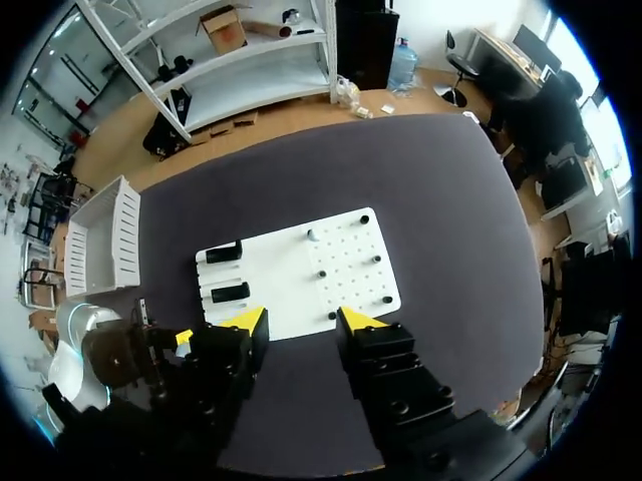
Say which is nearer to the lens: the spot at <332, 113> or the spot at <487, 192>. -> spot at <487, 192>
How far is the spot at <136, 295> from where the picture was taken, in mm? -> 322
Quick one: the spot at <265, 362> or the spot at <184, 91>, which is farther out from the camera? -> spot at <184, 91>
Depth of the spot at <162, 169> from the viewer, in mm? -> 1343
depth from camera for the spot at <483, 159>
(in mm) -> 326
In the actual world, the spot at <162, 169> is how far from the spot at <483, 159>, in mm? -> 1885
